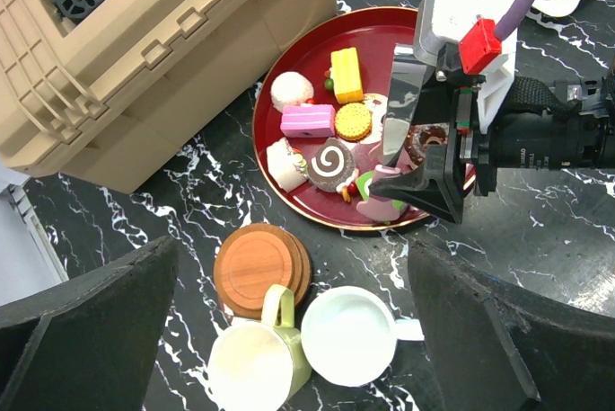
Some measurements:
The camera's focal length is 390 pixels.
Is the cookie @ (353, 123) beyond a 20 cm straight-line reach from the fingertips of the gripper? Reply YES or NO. YES.
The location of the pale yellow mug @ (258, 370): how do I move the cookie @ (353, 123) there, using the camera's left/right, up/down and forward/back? Left: 10.6 cm, down: 24.9 cm and back: 13.8 cm.
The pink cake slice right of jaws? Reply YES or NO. YES.
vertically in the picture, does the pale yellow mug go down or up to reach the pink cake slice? Up.
